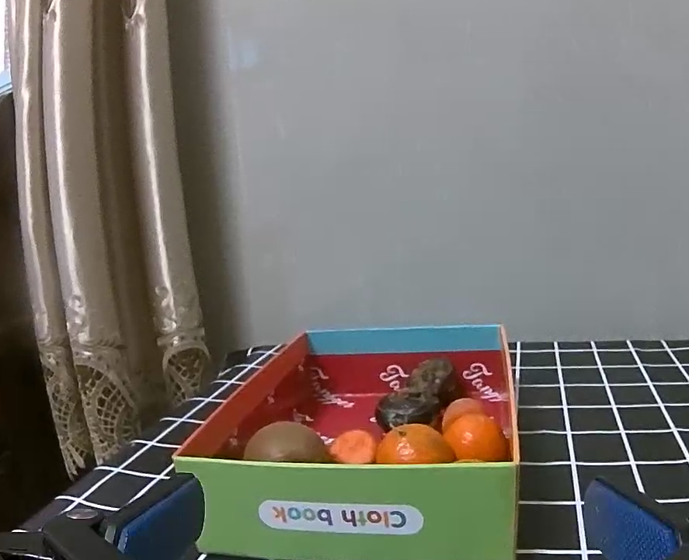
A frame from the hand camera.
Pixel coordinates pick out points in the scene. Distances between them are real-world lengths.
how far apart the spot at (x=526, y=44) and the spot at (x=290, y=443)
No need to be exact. Just about 19in.
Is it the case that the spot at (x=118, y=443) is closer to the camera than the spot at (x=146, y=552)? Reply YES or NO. NO
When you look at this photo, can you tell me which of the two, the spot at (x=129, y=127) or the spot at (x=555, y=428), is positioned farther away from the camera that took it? It's the spot at (x=129, y=127).
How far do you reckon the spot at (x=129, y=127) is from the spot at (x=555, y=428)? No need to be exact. approx 23in
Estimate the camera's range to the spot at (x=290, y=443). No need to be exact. I'd estimate 12in.
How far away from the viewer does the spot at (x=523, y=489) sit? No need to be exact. Close to 12in.
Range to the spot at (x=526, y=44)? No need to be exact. About 22in from the camera.
